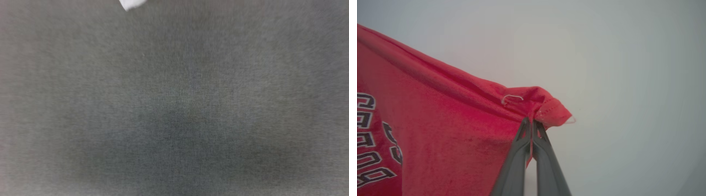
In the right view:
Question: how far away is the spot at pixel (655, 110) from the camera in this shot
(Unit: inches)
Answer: 7.9 in

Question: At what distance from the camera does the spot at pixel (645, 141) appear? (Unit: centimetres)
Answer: 21.4 cm

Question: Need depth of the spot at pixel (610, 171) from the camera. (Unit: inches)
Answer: 9.9 in

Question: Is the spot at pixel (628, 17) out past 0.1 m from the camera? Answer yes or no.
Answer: Yes

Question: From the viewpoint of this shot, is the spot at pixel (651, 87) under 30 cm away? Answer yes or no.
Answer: Yes

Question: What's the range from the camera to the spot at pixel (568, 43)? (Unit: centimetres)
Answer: 32.8 cm

